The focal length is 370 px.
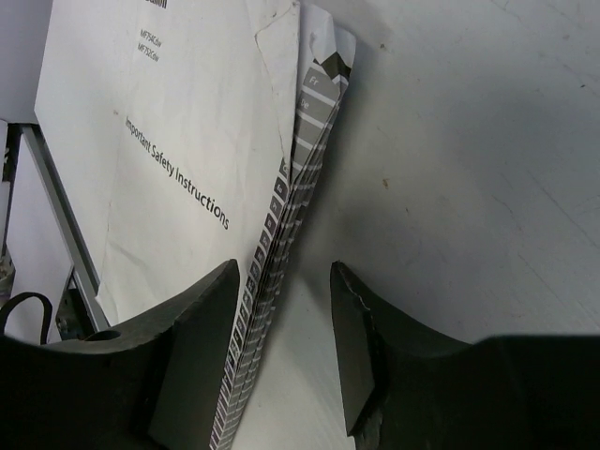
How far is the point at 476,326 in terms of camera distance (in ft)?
0.372

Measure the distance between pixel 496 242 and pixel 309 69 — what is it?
0.076 metres

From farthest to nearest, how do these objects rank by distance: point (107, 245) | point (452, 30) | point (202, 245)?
point (107, 245), point (202, 245), point (452, 30)

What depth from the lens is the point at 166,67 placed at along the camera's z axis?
211 mm

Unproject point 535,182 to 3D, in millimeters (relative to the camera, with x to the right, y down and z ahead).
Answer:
(64, -13, 99)

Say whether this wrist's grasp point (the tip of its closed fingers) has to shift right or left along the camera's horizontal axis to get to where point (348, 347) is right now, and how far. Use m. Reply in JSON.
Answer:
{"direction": "right", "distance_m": 0.019}

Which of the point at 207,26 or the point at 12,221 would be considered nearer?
the point at 207,26

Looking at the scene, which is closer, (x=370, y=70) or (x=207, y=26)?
(x=370, y=70)

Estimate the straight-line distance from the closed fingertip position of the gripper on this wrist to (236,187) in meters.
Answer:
0.056

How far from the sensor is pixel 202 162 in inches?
7.77

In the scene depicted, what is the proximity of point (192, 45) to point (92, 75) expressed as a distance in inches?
5.54

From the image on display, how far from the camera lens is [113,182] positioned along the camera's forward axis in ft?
0.912

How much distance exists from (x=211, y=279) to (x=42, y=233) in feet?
1.304

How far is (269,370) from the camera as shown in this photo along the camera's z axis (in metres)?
0.182

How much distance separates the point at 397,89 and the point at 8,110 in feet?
1.561

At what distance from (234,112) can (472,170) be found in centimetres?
11.3

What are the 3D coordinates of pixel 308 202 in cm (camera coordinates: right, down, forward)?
(0.3, -1.0, 13.9)

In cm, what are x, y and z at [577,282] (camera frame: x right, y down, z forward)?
(7.3, 1.4, 9.5)

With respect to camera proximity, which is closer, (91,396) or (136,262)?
(91,396)

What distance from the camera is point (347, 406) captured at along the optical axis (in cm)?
10.4

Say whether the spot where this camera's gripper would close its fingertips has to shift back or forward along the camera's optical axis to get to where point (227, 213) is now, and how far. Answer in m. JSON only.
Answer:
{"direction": "forward", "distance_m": 0.040}

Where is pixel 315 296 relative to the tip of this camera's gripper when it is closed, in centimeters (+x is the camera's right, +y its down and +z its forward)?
(1.3, 1.2, 0.7)

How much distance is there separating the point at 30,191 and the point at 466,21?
0.488 metres

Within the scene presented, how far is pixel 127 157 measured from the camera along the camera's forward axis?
0.842 ft

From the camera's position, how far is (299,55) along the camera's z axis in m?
0.114

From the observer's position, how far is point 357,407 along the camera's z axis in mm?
85

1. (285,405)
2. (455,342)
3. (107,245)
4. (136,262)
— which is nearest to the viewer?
(455,342)
